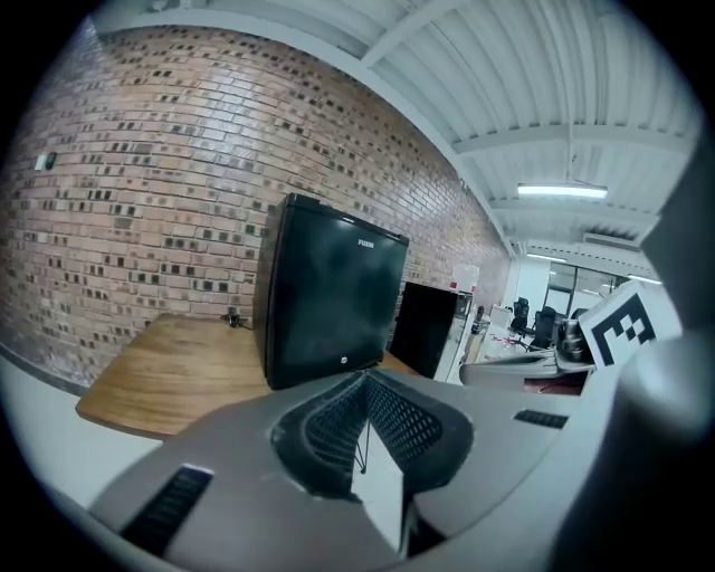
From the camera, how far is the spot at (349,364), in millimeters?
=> 503
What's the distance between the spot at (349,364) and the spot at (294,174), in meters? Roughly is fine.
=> 0.95
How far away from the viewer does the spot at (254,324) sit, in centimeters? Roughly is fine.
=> 59
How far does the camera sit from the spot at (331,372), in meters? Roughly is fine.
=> 0.46
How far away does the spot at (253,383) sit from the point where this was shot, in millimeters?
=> 373
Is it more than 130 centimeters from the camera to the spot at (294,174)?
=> no
